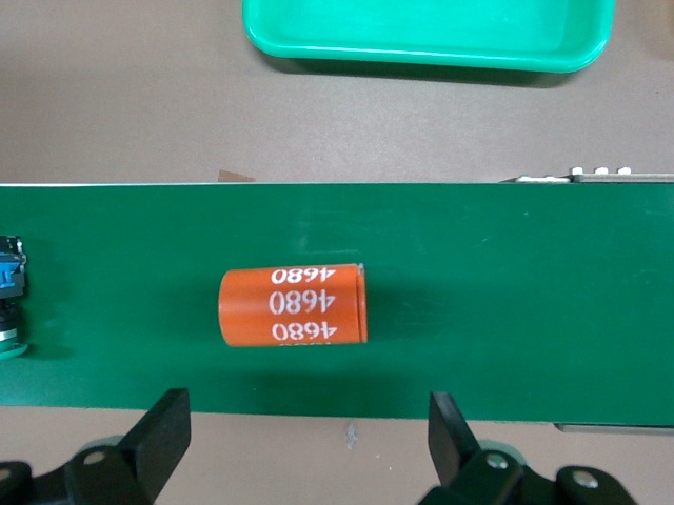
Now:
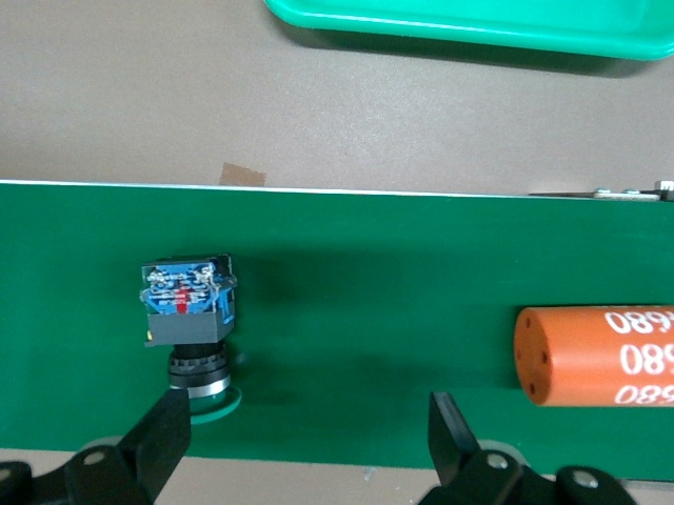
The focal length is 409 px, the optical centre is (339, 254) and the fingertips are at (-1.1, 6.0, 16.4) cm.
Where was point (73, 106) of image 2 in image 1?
[97, 128]
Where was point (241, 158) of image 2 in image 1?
[234, 165]
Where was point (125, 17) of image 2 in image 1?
[139, 55]
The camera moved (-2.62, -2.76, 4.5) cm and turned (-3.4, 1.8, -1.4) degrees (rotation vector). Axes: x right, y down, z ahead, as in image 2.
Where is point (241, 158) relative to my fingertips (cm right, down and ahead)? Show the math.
Match in image 1: (234, 165)
Lens distortion: small
With the camera's turn undone = (234, 165) rotated by (3.4, -1.8, 1.4) degrees = (221, 136)
Disparity in y = 136 - 158 = -22 px
Pixels from centre = 136 - 254 = -118 px
Depth = (focal length * move down - pixels from centre * move ahead) / disparity = (409 * (-2.76) - (-118) * 4.5) / (-22) = (-1128.84 - (-531)) / (-22) = -597.84 / (-22) = 27.2 cm
Right of the camera = (x - centre x) * depth / focal length = (241 - 339) * 27.2 / 409 = -6.5 cm
Down from the camera = (y - centre y) * depth / focal length = (158 - 254) * 27.2 / 409 = -6.4 cm
From the fingertips = (right, down, depth) - fingertips = (-6.5, -6.4, 27.2) - (-1.1, 6.0, 16.4) = (-5.4, -12.4, 10.8) cm
Is that point where the fingertips would close? no
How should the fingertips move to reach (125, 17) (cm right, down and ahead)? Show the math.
Match in image 1: (139, 55)
Lens distortion: small
With the camera's turn undone = (139, 55) rotated by (3.4, -1.8, 1.4) degrees = (122, 15)
Disparity in x = 122 - 125 = -3 px, too small to triangulate
Estimated depth ~ 25.8 cm
Right of the camera ~ -13.7 cm
Down from the camera ~ -15.2 cm
From the fingertips = (right, down, depth) - fingertips = (-13.7, -15.2, 25.8) - (-1.1, 6.0, 16.4) = (-12.6, -21.2, 9.4) cm
Is that point where the fingertips would close? no
